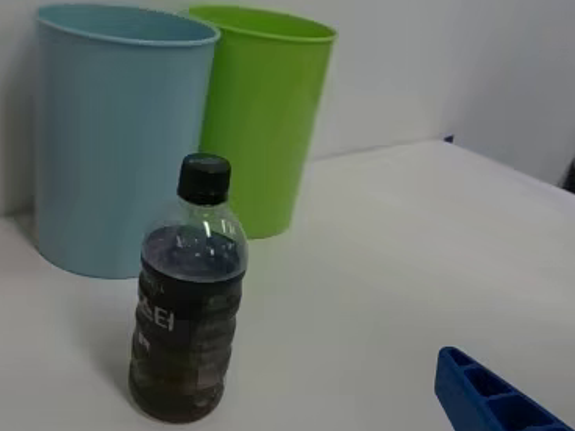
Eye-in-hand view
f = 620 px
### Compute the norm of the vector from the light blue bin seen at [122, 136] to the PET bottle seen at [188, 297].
7.1 inches

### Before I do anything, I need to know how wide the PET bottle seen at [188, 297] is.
2.6 inches

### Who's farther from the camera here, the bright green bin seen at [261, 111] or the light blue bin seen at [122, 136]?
The bright green bin

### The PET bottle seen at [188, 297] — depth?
14.7 inches

